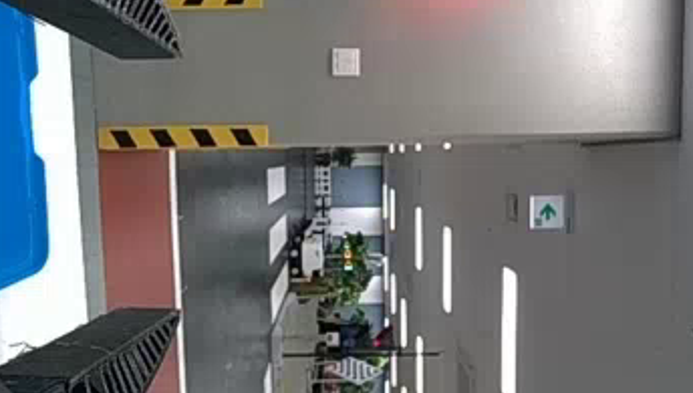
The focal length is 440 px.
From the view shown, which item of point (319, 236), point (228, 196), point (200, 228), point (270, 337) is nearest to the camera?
point (200, 228)

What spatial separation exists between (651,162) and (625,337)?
988mm

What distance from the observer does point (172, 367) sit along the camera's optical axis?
303.7cm

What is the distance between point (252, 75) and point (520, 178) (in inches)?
108.57

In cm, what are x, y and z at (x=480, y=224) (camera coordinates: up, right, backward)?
(-32.4, 154.4, -506.4)

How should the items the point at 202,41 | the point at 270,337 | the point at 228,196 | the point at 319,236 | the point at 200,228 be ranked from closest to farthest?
the point at 202,41 < the point at 200,228 < the point at 228,196 < the point at 270,337 < the point at 319,236

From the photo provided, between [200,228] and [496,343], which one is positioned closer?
[200,228]

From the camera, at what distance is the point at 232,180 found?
4.661m

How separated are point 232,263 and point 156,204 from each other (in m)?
1.964

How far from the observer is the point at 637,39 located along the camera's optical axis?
197.2cm

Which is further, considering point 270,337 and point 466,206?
point 270,337

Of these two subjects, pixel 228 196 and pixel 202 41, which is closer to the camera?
pixel 202 41

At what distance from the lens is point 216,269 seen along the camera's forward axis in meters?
4.093

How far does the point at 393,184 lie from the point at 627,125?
25.052ft

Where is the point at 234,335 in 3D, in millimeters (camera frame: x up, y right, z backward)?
(-1505, -1212, -4738)

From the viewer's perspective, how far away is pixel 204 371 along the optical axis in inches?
148.01

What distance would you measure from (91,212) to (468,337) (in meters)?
4.783

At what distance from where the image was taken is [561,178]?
314.7 cm

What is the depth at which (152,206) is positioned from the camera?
9.049ft

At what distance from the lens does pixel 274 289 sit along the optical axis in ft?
23.876

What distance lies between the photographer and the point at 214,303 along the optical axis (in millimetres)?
4053

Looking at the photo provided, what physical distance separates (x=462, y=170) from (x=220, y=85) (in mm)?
4411

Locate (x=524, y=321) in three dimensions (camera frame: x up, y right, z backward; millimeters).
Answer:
(-1084, 1544, -3818)
